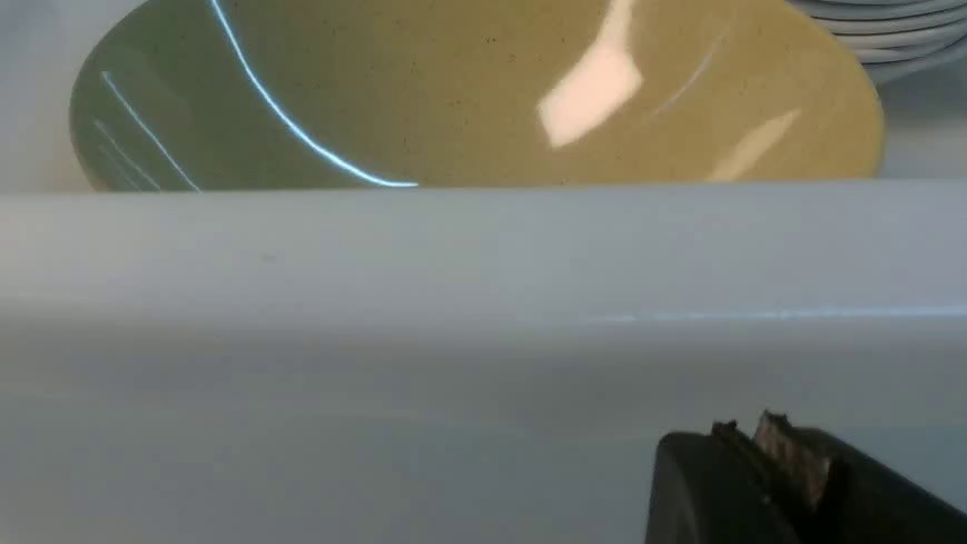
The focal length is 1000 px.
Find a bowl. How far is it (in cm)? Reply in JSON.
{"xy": [442, 58], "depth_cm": 35.7}
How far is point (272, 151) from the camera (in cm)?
32.2
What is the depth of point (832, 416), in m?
0.121
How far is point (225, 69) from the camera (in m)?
0.318
